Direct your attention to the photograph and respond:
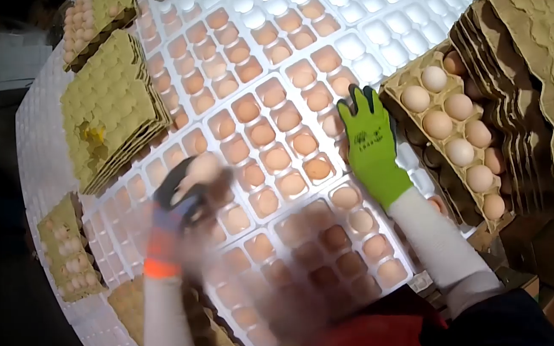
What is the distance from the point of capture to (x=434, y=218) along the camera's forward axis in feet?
1.042

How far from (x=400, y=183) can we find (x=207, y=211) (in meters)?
0.360

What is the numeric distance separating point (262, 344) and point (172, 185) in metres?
0.377

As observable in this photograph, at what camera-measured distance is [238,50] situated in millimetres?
520

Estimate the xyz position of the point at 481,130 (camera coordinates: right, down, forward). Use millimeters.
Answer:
(281, -55, 276)

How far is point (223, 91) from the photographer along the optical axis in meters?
0.526

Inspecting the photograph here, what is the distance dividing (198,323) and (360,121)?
0.482 metres

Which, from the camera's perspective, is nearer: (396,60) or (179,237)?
(179,237)

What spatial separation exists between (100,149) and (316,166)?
45.7 cm

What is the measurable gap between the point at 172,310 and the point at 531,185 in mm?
506

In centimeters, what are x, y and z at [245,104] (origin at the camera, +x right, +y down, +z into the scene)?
(-6.5, -13.6, 50.8)

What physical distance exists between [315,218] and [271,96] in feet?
0.827

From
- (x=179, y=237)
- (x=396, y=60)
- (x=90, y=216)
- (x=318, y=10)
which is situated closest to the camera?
(x=179, y=237)

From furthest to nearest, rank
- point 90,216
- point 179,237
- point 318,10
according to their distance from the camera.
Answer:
1. point 90,216
2. point 318,10
3. point 179,237

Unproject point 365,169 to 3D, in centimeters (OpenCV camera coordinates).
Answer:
(12.8, -0.5, 36.4)

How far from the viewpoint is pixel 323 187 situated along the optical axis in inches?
18.02

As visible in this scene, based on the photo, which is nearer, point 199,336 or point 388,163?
point 388,163

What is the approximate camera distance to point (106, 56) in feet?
1.556

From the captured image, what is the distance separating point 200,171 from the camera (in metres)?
0.352

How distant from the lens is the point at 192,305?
453mm

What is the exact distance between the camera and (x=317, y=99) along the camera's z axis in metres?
0.496

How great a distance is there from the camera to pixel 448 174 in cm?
35.9

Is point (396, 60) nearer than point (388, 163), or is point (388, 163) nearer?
point (388, 163)
